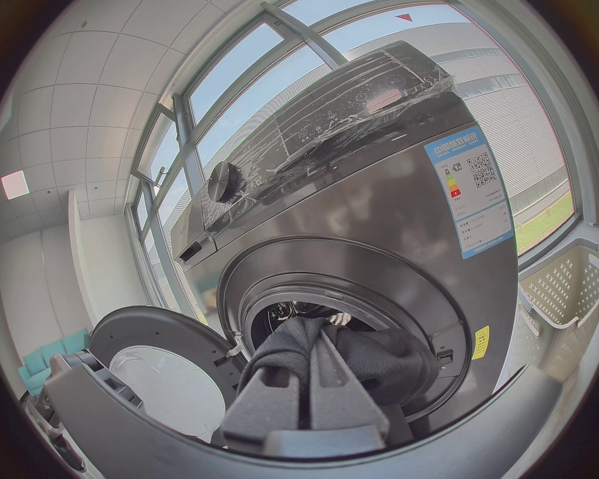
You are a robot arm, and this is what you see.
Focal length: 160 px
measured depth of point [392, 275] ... 5.9 inches
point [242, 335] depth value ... 12.0 inches
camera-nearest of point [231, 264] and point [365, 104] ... Point [365, 104]
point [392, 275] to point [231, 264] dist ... 9.2 inches
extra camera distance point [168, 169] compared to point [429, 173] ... 59.0 inches
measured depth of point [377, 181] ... 5.3 inches
